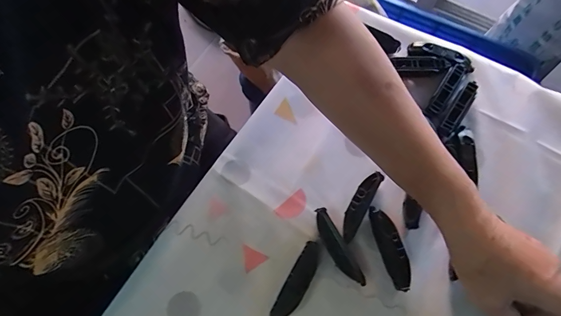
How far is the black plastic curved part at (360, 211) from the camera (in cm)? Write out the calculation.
Endpoints: (378, 172), (344, 239)
Physical size ≈ 7.9 cm
Size in the image = √((378 − 344)² + (239 − 172)²) = 75 px
Focal length ≈ 340 px
Depth = focal length × physical size ÷ size in the image = 340 × 7.9 ÷ 75 = 35.8 cm
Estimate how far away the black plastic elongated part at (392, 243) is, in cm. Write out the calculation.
Endpoints: (374, 206), (405, 291)
Physical size ≈ 8.9 cm
Size in the image = √((405 − 374)² + (291 − 206)²) = 90 px
Depth = focal length × physical size ÷ size in the image = 340 × 8.9 ÷ 90 = 33.6 cm
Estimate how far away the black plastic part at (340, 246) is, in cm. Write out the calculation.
Endpoints: (316, 209), (361, 285)
Physical size ≈ 8.8 cm
Size in the image = √((361 − 316)² + (285 − 209)²) = 88 px
Depth = focal length × physical size ÷ size in the image = 340 × 8.8 ÷ 88 = 34.0 cm
